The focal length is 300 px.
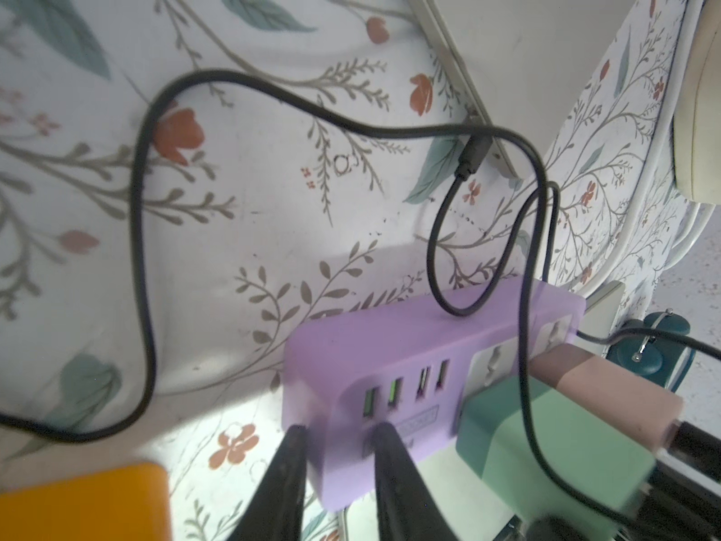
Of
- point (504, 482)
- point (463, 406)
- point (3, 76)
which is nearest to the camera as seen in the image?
point (3, 76)

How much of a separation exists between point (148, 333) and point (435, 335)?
0.086m

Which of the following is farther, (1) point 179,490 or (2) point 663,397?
(2) point 663,397

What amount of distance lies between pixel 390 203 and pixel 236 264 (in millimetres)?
54

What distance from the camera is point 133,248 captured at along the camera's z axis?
0.068 meters

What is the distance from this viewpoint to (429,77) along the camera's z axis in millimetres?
98

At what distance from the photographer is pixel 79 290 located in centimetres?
6.6

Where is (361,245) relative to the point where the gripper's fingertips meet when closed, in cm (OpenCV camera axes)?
(0.4, -5.8, 0.9)

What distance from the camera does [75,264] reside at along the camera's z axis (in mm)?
64

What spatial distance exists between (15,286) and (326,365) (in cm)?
7.1

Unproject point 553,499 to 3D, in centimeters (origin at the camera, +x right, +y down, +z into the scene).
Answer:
(3.7, 4.1, 6.0)

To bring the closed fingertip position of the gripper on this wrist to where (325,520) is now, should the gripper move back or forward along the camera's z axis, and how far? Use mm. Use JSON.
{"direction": "forward", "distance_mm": 42}

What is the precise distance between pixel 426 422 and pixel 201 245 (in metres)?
0.092

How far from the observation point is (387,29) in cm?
8.6

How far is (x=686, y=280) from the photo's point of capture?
459 mm

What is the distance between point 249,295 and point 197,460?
2.17 inches

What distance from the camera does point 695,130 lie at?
238 mm

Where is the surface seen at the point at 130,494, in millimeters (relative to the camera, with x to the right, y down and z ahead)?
(-62, 57, 79)

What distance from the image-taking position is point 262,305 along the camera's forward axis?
9.1cm

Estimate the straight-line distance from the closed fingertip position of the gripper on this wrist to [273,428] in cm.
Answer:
3.2

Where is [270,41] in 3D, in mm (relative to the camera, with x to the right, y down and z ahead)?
(-22, -52, 71)

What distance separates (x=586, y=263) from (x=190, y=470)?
27.3cm

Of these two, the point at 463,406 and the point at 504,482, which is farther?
the point at 463,406

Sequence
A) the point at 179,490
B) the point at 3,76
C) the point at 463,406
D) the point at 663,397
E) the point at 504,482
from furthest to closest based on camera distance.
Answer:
the point at 663,397 → the point at 463,406 → the point at 179,490 → the point at 504,482 → the point at 3,76

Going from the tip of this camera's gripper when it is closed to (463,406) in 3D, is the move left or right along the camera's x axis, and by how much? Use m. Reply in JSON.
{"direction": "right", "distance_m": 0.045}

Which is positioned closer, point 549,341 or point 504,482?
point 504,482

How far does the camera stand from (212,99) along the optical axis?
6.9cm
